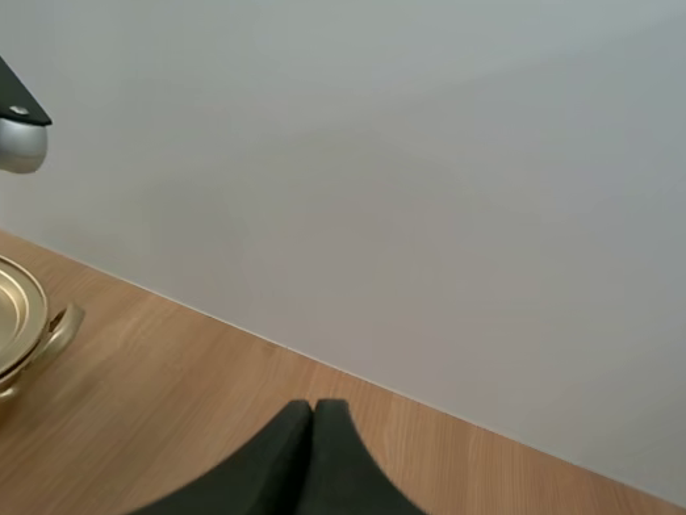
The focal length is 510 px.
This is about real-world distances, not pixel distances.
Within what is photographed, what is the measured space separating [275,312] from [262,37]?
9.59 inches

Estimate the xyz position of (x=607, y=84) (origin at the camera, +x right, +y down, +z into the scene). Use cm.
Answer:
(18.2, -11.9, 34.3)

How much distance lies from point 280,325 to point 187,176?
16.3cm

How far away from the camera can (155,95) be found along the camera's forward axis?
1.427 ft

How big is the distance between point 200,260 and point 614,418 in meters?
0.42

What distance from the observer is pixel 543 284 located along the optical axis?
0.42 meters

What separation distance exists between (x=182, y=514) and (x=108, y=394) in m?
0.39

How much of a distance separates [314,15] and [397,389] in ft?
1.12

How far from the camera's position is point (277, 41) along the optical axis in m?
0.39

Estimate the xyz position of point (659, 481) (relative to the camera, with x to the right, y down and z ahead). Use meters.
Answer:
(0.311, 0.221, 0.470)

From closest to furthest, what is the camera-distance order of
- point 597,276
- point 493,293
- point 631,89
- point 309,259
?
point 631,89, point 597,276, point 493,293, point 309,259

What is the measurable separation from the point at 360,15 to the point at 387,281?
0.21 meters

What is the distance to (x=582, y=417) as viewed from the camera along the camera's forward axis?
46.1cm

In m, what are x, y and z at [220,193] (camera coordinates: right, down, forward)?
(-0.108, -0.056, 0.459)

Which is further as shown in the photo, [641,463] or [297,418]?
[641,463]

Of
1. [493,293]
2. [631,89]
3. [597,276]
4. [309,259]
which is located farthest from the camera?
[309,259]

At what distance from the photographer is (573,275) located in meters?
0.41

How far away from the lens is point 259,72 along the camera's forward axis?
0.40 metres

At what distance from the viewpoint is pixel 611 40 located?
332 mm

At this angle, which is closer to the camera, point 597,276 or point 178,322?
point 597,276

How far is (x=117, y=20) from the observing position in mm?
416

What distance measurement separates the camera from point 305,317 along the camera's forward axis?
493mm
